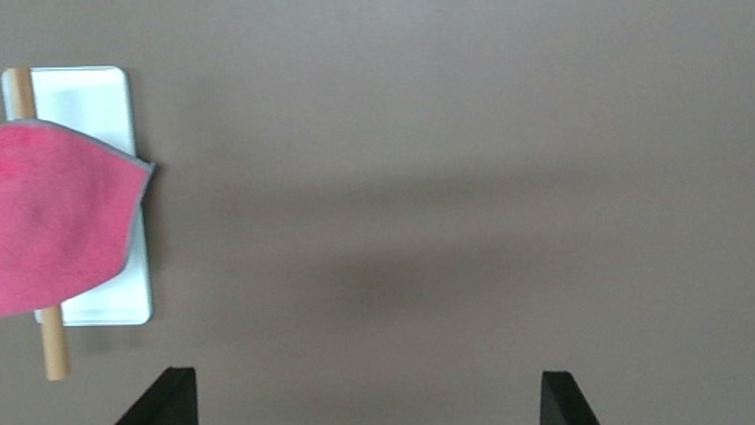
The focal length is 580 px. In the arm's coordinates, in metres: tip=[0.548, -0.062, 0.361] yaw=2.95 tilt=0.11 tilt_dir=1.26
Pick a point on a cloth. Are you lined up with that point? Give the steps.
Cloth: at (32, 207)
Where the gripper would land: (402, 150)
Error right in the image ≈ -0.260 m
Error up in the image ≈ -0.014 m
Image right, in the arm's axes = (cos(yaw), sin(yaw)) = (cos(2.95), sin(2.95)) = (-0.982, 0.190)
Image up, in the arm's axes = (-sin(yaw), cos(yaw)) = (-0.190, -0.982)
Move = error right × image right + error up × image up = -0.260 × (-0.982, 0.190) + (-0.014) × (-0.190, -0.982) = (0.258, -0.036) m
New position = tip + move = (0.548, -0.062) + (0.258, -0.036) = (0.806, -0.098) m
Length of the move = √(0.258² + (-0.036)²) = 0.260 m
Lined up (within 0.02 m)? 0.260 ≥ 0.02, so no
